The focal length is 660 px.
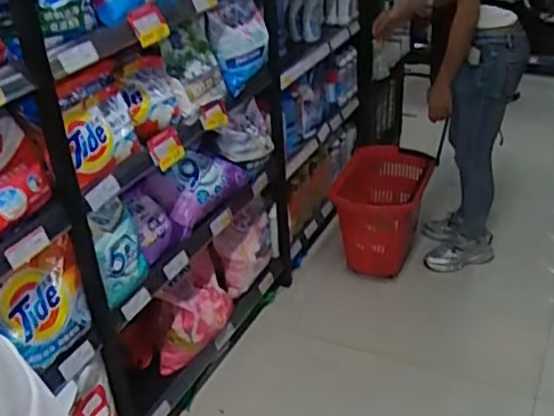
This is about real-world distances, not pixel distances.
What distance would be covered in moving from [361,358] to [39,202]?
1233 millimetres

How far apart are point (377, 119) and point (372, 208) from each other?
77.3cm

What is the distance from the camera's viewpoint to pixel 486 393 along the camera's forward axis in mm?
2058

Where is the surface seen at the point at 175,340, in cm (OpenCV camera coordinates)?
(-28.4, 36.9, 186.1)

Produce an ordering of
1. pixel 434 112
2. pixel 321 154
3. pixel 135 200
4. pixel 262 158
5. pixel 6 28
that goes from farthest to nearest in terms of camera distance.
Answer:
pixel 321 154 > pixel 434 112 > pixel 262 158 > pixel 135 200 > pixel 6 28

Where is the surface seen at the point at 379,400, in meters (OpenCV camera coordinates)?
(0.342, 0.640, 2.180)

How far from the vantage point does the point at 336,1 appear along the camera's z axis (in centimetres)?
233.0

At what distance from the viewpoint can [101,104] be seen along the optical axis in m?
1.418

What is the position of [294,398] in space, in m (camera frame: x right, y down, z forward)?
(0.055, 0.606, 2.100)

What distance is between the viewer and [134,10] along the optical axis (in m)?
1.427

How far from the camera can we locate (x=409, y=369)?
6.966 feet

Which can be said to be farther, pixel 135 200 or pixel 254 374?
pixel 254 374

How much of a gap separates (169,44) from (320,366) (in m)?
1.170

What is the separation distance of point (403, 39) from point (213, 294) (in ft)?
4.881

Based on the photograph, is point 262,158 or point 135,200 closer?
point 135,200

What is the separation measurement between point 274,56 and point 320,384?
1068 millimetres

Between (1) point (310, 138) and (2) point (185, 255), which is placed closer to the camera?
(2) point (185, 255)

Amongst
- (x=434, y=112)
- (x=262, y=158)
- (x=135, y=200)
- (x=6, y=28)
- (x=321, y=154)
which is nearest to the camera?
(x=6, y=28)

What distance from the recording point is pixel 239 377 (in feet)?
6.948

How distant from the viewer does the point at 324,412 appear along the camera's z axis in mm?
2075

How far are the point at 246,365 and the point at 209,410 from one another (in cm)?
21.7

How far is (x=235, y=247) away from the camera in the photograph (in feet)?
6.702

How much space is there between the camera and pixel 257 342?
2.214 m
